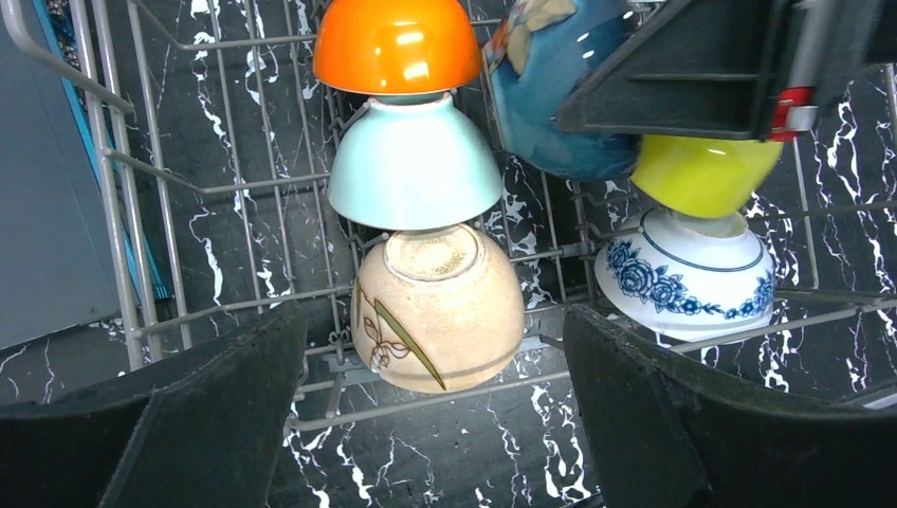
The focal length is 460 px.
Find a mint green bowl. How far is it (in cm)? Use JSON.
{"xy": [416, 177], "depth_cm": 26.8}
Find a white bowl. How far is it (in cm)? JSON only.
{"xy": [687, 270], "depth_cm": 27.8}
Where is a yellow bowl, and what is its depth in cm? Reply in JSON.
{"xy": [699, 174], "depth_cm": 26.2}
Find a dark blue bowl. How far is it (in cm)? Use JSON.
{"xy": [574, 31], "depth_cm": 20.9}
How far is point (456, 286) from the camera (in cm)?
25.5
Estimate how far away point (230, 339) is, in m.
0.107
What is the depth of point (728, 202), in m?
0.275
